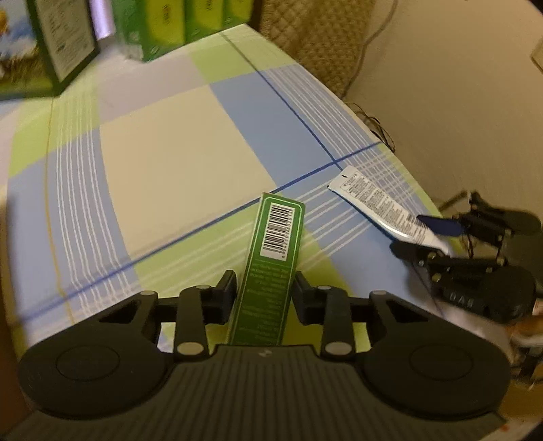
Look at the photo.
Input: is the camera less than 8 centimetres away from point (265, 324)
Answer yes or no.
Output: no
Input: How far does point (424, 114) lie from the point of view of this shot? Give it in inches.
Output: approximately 24.2 inches
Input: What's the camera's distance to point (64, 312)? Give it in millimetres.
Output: approximately 150 millimetres
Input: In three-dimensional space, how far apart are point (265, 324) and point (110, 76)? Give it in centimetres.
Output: approximately 36.8 centimetres
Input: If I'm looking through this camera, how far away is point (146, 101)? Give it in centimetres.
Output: approximately 25.9 centimetres
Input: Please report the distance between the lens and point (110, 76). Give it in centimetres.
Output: approximately 27.2 centimetres
